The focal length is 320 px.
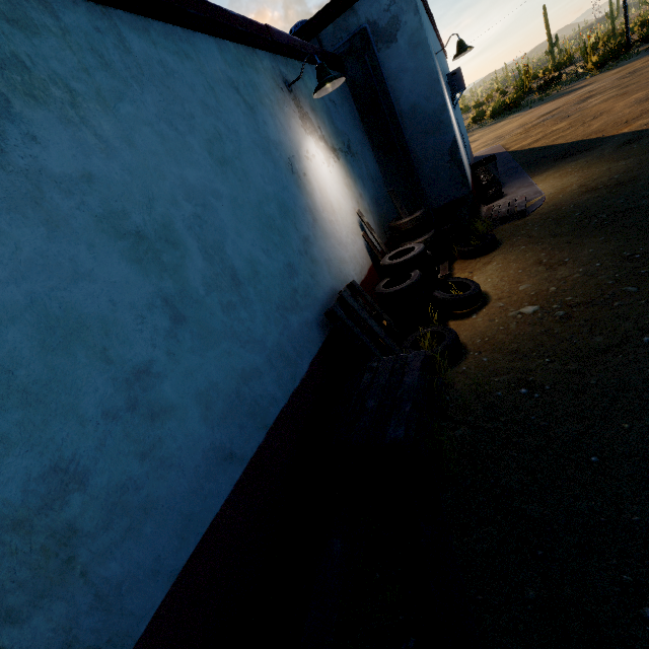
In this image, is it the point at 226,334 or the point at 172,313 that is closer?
the point at 172,313

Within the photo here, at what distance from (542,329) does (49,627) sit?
4.26m

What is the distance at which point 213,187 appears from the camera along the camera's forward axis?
2.76 meters

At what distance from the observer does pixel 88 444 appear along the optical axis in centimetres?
162

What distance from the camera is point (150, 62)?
2.49 m

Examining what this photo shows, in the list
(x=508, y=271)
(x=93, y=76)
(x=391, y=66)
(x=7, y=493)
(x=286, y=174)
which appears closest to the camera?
(x=7, y=493)

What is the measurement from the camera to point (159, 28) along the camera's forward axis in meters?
2.65

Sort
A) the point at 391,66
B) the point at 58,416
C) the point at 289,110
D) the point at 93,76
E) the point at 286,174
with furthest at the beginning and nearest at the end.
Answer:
the point at 391,66 > the point at 289,110 > the point at 286,174 > the point at 93,76 > the point at 58,416

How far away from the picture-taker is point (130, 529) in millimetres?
1684

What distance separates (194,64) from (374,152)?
5015 mm

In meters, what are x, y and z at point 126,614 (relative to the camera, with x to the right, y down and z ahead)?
(-0.97, 1.42, 1.59)

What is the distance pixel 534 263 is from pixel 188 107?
4681mm

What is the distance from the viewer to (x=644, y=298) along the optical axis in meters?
3.16

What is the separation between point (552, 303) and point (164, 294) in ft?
13.3

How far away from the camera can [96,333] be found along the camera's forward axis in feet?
5.78

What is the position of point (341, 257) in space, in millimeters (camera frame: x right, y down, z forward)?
(235, -946, 4551)

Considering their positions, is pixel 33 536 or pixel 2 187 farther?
pixel 2 187

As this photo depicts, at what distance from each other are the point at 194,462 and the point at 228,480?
31 cm

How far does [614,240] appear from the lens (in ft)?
13.9

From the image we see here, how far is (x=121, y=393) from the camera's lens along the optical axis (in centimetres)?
179

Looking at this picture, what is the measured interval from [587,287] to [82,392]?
15.7 ft

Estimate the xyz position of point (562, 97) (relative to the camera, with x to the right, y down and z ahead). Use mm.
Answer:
(17496, -16675, 23875)
